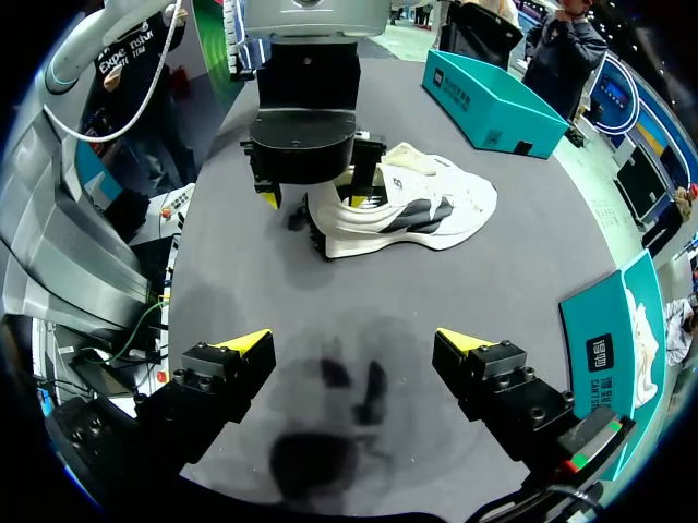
3D dist point [348, 318] to point [428, 403] (millimeters)	147
point [290, 259] vs the shoe at [420, 208] closest	shoe at [420, 208]
point [348, 318] z distance from camera (millimeters)	273
closer one (point [380, 104], point [468, 187])	point [468, 187]
camera depth of point [476, 239] (millimeters)	327
camera-to-point [298, 262] distance (millimeters)	307
estimated depth of point [428, 403] (millimeters)	222
